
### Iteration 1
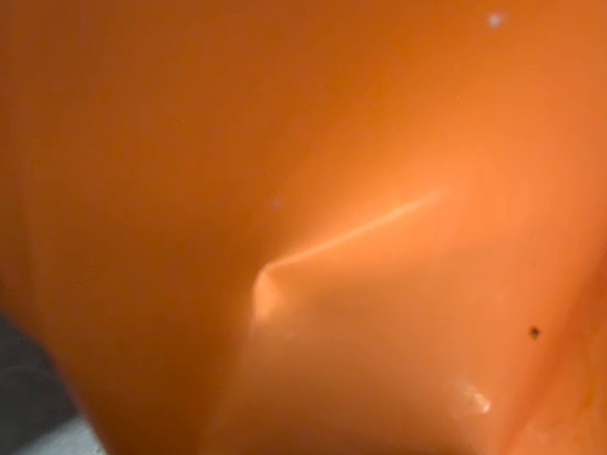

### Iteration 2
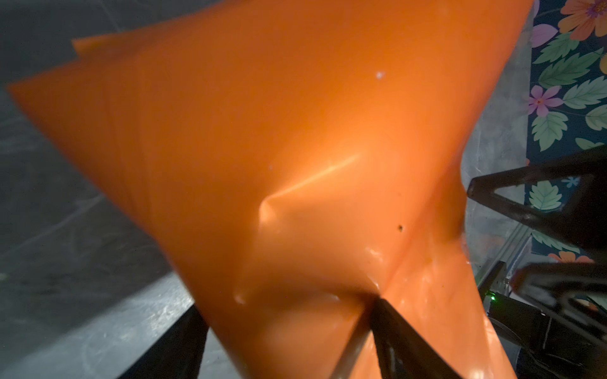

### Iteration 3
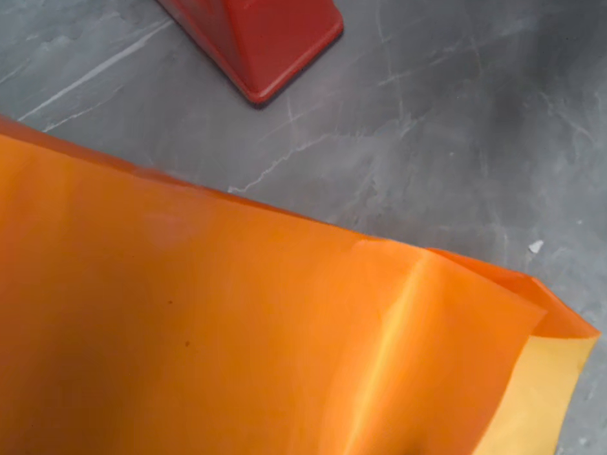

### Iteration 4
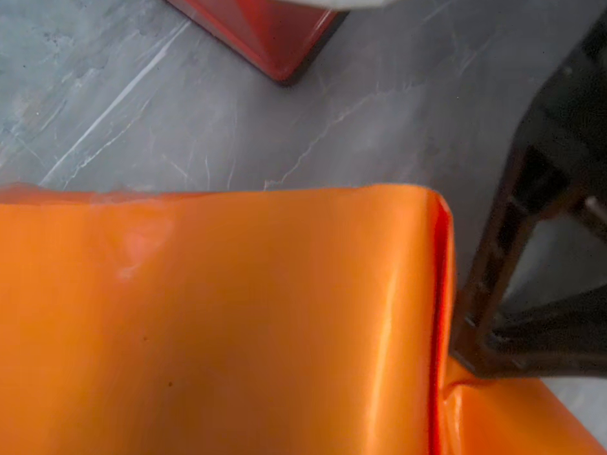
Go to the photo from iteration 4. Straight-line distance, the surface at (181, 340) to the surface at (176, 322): 0.4cm.
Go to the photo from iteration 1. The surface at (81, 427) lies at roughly 10.1cm from the camera.
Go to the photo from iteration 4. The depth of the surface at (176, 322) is 9.6cm.
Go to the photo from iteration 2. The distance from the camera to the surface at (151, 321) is 10.1cm.
